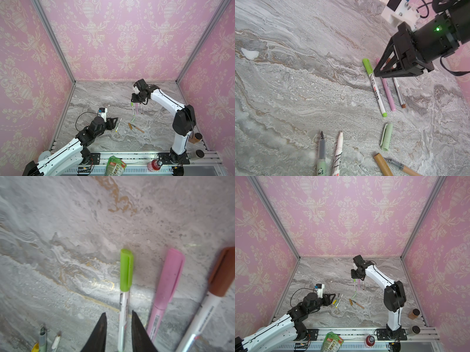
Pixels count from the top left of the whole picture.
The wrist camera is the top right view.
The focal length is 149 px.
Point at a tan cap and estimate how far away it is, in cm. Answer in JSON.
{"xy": [384, 169], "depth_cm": 26.2}
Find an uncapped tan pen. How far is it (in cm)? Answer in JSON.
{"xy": [410, 171], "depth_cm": 29.8}
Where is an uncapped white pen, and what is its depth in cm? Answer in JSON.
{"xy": [336, 160], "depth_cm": 22.5}
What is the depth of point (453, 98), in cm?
57.8
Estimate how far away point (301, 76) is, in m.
0.256
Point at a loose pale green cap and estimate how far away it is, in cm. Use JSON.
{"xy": [386, 136], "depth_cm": 29.6}
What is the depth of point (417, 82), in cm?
47.3
